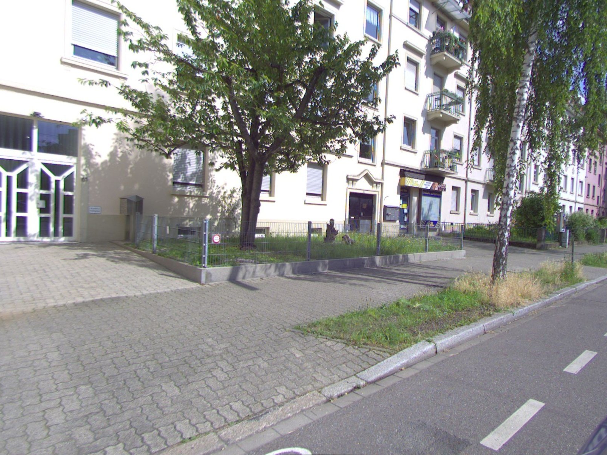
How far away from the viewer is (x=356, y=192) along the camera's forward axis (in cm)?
1858

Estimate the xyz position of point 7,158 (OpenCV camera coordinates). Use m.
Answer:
(-7.46, -1.67, 9.88)

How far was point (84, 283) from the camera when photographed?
6.28 metres

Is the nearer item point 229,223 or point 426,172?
point 229,223

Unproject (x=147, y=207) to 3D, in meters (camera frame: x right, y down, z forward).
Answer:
(-4.87, -0.59, 12.01)

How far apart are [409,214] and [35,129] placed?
17.4 meters

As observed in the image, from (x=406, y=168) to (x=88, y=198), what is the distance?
15.1 metres

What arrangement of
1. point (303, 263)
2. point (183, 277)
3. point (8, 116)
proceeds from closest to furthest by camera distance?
point (183, 277) < point (303, 263) < point (8, 116)

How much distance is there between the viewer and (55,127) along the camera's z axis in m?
10.4

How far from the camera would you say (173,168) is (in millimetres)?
12672

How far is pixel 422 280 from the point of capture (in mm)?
8149

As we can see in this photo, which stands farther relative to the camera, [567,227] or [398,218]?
[567,227]

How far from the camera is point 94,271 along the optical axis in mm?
7089

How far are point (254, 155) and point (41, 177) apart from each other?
5.90 metres

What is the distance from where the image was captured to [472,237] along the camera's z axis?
21580 mm

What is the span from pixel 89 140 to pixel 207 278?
669cm

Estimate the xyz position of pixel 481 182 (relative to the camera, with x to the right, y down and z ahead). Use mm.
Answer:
(12908, -3096, 26633)

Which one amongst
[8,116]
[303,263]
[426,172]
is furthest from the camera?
[426,172]

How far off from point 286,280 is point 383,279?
6.87ft

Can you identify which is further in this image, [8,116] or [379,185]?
[379,185]

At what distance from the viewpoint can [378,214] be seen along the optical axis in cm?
1941

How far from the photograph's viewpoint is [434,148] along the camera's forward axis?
21230 mm

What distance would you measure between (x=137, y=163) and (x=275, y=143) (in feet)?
16.4
